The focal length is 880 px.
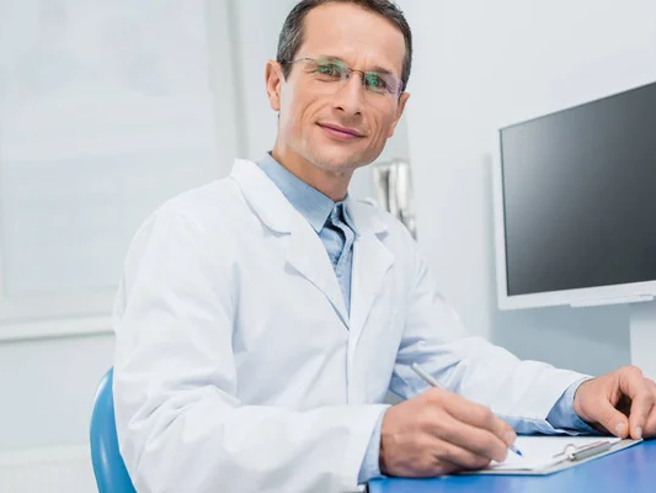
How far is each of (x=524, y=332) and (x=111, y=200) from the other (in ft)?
4.89

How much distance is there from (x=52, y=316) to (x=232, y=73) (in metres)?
0.99

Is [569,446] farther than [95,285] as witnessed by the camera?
No

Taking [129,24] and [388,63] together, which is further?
[129,24]

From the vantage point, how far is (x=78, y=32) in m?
2.86

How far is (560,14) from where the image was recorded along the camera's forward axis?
6.26ft

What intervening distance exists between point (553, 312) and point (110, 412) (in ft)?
3.64

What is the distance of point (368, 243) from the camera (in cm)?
144

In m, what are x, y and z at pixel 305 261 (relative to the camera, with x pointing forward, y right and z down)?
(1.26, -0.03, 0.02)

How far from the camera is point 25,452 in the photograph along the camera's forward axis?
8.77 feet

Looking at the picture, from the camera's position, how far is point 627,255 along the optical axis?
5.06 feet

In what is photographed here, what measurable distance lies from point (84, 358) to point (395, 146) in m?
1.17

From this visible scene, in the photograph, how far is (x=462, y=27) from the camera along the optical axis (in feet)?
6.86

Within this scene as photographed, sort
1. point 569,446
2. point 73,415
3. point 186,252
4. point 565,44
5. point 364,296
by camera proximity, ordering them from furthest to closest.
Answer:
point 73,415 → point 565,44 → point 364,296 → point 186,252 → point 569,446

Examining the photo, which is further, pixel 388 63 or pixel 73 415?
pixel 73 415

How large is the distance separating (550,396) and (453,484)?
49 centimetres

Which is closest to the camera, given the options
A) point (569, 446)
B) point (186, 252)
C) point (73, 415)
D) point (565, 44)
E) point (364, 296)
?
point (569, 446)

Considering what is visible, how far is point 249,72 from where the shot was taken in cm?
287

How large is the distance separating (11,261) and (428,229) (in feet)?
4.79

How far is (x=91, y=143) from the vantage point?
9.37 feet

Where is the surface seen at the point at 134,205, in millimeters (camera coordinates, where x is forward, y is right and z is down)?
(2866, -632, -135)

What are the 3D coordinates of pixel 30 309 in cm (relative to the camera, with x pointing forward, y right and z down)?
(284, -97, 21)

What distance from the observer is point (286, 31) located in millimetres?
1474
